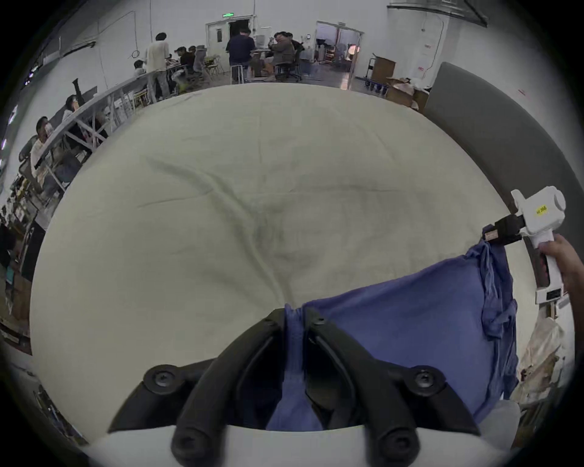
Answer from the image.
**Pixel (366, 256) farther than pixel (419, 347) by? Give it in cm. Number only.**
8

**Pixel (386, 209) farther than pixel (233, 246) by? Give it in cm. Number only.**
5

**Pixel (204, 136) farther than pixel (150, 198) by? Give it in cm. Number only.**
11

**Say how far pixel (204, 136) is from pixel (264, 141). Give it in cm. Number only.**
16

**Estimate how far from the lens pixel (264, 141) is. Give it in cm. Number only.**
33

